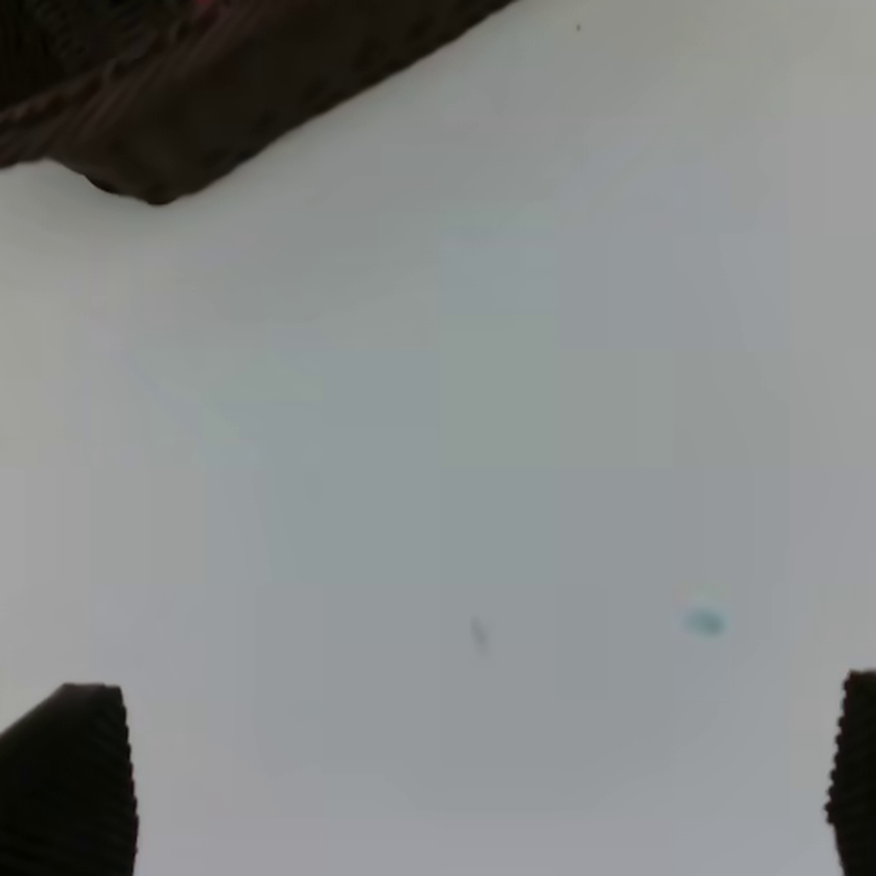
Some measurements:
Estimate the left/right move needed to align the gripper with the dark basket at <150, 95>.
83 mm left.
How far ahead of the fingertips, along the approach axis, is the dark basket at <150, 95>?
215 mm.
